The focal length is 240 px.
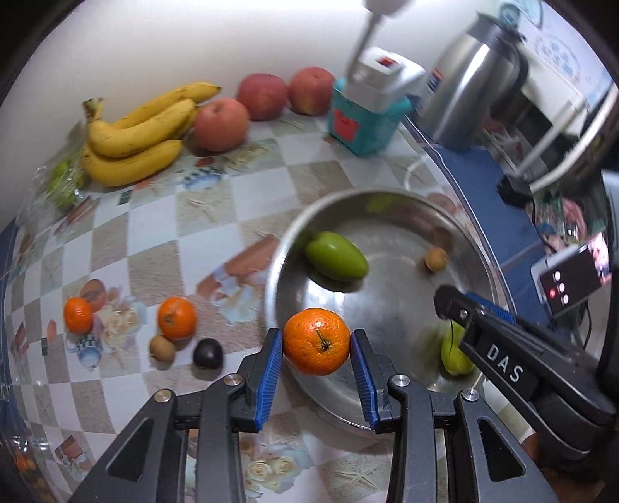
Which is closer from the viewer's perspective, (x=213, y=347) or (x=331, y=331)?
(x=331, y=331)

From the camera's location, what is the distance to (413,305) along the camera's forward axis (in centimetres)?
22.4

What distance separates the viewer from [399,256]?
9.42 inches

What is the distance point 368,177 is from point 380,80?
129 millimetres

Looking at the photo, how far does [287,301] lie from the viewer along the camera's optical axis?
0.630ft

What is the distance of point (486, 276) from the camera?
0.210 m

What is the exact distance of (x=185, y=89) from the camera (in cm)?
21.0

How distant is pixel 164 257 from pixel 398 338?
246 mm

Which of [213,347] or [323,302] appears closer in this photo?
[213,347]

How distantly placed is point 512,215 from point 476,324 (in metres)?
0.372

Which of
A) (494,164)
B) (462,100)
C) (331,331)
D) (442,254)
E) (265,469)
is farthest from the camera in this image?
(494,164)

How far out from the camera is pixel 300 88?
261 mm

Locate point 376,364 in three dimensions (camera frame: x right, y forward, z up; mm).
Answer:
(24, 84, -35)

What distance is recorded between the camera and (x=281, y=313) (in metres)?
0.183

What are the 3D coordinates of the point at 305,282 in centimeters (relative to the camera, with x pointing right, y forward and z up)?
(-0.8, 21.4, -0.9)

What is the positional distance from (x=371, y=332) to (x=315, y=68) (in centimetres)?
36.2

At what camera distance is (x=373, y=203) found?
9.02 inches

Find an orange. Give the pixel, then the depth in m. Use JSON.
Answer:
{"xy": [316, 341], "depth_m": 0.107}
